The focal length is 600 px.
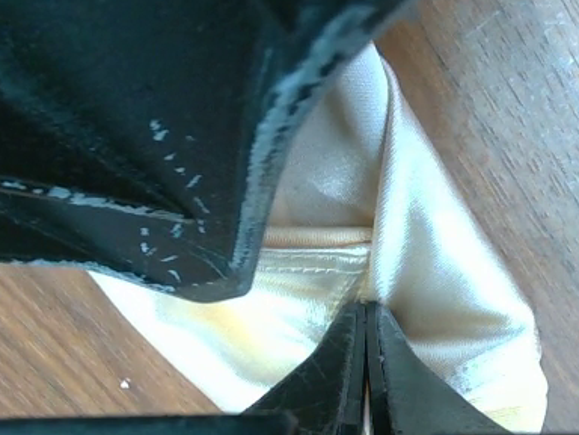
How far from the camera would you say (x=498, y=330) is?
0.461 feet

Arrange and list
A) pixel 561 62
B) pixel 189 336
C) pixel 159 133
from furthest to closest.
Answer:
pixel 189 336 → pixel 561 62 → pixel 159 133

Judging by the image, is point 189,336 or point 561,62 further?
point 189,336

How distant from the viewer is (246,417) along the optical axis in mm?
35

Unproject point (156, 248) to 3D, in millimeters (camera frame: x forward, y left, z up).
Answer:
(95, 20, -5)

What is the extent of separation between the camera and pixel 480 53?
0.417 ft

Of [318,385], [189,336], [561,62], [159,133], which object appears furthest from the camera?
[189,336]

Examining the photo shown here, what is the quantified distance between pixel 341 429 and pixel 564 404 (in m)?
0.11

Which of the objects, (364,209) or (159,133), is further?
(364,209)

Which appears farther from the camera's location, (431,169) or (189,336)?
(189,336)

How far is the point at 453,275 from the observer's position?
0.453 ft

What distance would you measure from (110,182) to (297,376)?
0.04m

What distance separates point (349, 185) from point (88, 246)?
0.06m

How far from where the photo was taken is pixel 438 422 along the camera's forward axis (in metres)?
0.08

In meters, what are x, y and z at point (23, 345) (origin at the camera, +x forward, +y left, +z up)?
(0.181, 0.076, -0.037)

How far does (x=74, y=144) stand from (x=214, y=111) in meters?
0.02

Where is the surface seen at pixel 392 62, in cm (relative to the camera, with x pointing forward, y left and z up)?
(13.2, -2.3, 3.4)

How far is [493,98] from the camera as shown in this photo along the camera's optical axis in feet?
0.42

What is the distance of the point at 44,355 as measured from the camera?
18.1 cm

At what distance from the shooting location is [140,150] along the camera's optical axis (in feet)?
0.23

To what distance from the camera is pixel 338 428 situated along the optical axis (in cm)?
7.3

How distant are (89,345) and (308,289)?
0.07m

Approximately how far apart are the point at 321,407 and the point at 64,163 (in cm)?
4.6
